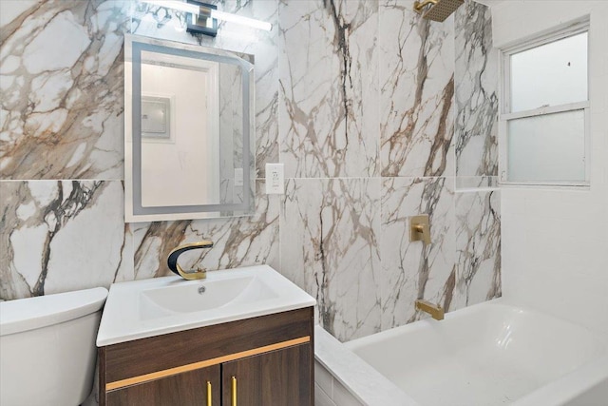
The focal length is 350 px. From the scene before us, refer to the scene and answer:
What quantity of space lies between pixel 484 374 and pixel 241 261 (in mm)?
1564

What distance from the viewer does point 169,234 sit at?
55.8 inches

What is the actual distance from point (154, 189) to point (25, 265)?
50cm

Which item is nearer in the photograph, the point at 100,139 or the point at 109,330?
the point at 109,330

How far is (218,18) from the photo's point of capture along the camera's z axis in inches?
57.2

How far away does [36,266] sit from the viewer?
4.00ft

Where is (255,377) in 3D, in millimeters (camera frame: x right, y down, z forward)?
(-152, 541, 1070)

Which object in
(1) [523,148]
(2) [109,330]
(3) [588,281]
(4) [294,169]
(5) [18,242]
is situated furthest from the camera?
(1) [523,148]

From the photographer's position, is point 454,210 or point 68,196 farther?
point 454,210

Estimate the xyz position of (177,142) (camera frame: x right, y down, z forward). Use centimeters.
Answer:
(-51, -25, 139)

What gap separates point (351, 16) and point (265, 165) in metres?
0.92

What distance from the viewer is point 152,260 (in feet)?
4.58

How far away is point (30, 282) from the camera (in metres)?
1.21

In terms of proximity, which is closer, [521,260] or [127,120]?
[127,120]

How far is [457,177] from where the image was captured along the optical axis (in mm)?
2271

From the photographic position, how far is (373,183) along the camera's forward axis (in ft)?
6.13

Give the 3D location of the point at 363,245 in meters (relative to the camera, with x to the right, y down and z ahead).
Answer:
(0.32, 0.23, 1.85)

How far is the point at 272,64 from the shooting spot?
1595mm

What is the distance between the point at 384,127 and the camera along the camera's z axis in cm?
189

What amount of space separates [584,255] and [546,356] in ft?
2.03

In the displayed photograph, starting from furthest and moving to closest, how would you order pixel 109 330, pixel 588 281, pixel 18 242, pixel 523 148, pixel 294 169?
1. pixel 523 148
2. pixel 588 281
3. pixel 294 169
4. pixel 18 242
5. pixel 109 330

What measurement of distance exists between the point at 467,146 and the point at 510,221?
581mm

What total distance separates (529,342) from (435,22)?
203cm
